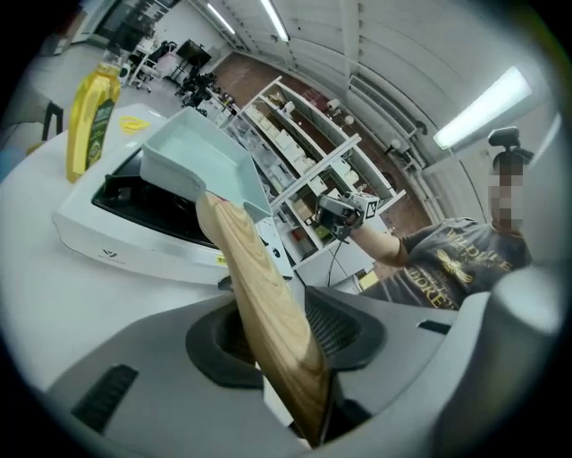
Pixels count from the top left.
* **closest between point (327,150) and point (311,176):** point (311,176)
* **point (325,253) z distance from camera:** 209 centimeters
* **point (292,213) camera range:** 214 centimeters
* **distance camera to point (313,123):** 224 centimeters
